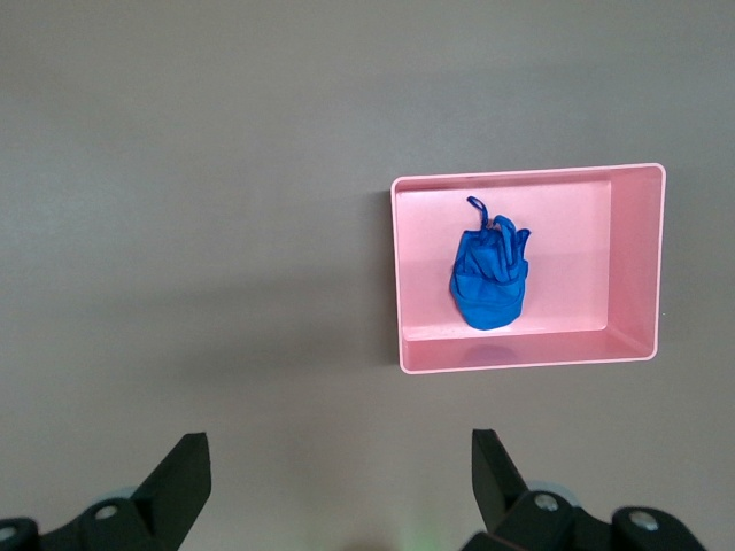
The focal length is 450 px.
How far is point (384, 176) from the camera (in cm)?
61.2
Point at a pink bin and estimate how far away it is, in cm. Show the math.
Position in the image: (637, 264)
Edges: (395, 276), (660, 262)
Size in pixels = √((660 − 395)² + (276 − 262)²) = 265 px
Actual size ≈ 33.2 cm
Depth = focal length × actual size ÷ size in pixels = 450 × 33.2 ÷ 265 = 56.4 cm
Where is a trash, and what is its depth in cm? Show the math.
Position in the image: (487, 276)
Edges: (479, 328), (503, 216)
Size in pixels = √((503 − 479)² + (328 − 216)²) = 115 px
Actual size ≈ 16.2 cm
Depth = focal length × actual size ÷ size in pixels = 450 × 16.2 ÷ 115 = 63.4 cm
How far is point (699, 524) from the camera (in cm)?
70.1
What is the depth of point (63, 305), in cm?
64.4
